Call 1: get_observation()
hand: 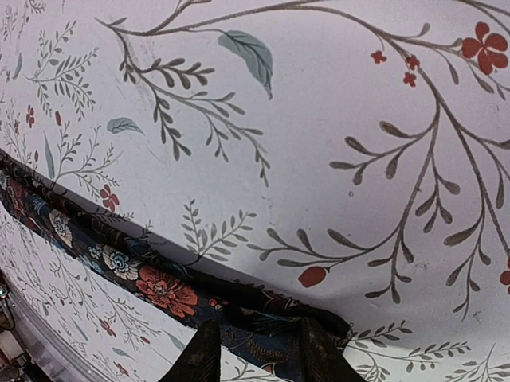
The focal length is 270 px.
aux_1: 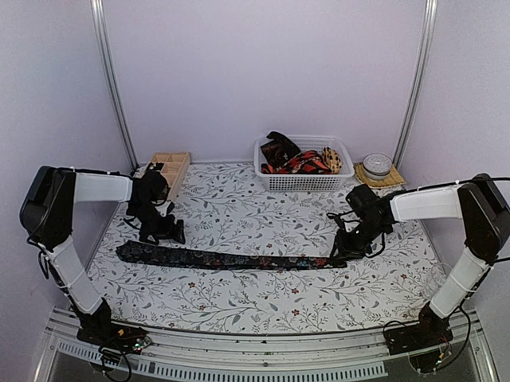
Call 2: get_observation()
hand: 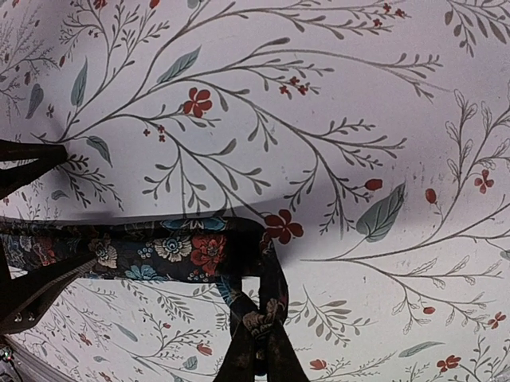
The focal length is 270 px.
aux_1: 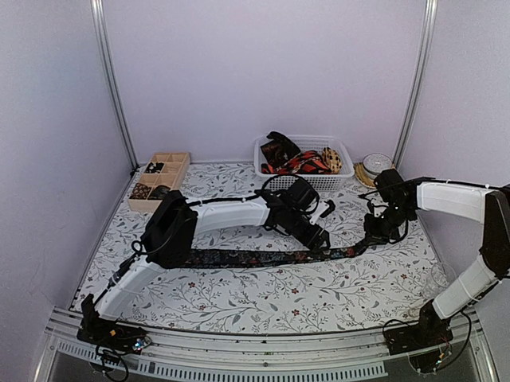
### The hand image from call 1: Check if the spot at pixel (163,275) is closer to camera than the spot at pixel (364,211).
No.

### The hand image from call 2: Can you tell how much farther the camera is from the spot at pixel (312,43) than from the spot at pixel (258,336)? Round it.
About 3 cm.

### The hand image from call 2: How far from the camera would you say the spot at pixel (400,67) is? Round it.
About 10 cm.

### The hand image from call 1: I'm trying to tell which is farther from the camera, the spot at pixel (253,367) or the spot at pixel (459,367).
The spot at pixel (253,367).

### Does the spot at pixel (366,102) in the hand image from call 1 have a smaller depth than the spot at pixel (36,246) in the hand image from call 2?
Yes.

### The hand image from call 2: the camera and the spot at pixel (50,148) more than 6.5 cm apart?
Yes.

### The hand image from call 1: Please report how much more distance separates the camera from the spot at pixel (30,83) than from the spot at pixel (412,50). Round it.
About 7 cm.

